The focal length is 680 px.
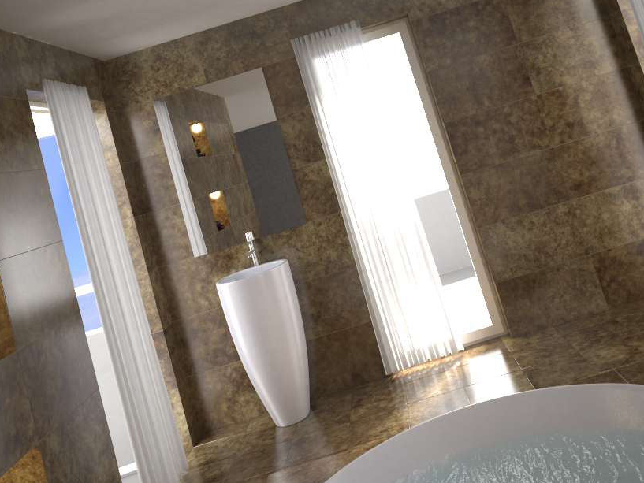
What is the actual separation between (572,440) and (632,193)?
6.67ft

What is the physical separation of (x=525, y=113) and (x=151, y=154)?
2494 mm

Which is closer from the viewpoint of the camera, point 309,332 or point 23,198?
point 23,198

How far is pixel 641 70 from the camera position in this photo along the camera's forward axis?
4112 millimetres

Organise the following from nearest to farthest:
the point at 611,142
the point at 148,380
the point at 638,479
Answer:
the point at 638,479
the point at 148,380
the point at 611,142

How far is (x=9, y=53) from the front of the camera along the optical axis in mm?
3275

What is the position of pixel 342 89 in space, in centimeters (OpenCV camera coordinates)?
(13, -99, 443)

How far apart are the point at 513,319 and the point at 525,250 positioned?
17.2 inches

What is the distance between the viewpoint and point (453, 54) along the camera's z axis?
4357mm

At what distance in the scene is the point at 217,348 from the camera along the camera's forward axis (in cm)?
473

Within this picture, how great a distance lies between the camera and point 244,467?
13.3 feet

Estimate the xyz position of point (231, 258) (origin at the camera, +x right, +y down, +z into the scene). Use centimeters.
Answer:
(-59, 10, 465)

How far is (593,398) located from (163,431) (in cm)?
223

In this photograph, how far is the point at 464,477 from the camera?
2.98 metres

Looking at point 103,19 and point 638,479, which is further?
point 103,19

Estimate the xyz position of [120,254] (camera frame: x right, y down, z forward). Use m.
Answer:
(-1.14, 0.06, 4.04)

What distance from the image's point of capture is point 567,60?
4.31 metres

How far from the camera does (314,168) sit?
4530 millimetres

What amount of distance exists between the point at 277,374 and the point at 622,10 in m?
3.07

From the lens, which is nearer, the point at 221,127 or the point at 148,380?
the point at 148,380

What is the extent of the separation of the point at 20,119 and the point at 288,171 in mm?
1767

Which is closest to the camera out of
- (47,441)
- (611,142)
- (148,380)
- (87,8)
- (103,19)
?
(47,441)

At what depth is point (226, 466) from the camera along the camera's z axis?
163 inches
